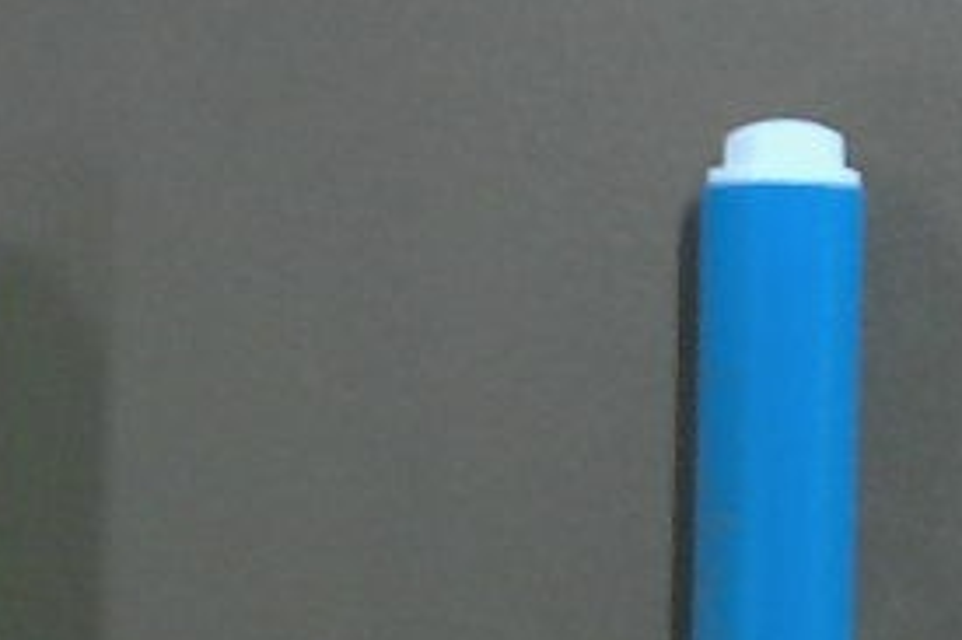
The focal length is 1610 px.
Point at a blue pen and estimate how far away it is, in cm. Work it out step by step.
Pixel: (781, 208)
Opposite edges: (692, 582), (850, 586)
Apparent size = √((850 − 692)² + (586 − 582)²) = 158 px
Physical size ≈ 1.5 cm
Distance from the camera = focal length × physical size ÷ apparent size = 1610 × 1.5 ÷ 158 = 15.3 cm
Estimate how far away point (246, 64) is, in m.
0.165
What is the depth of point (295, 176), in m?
0.165
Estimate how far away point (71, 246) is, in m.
0.164
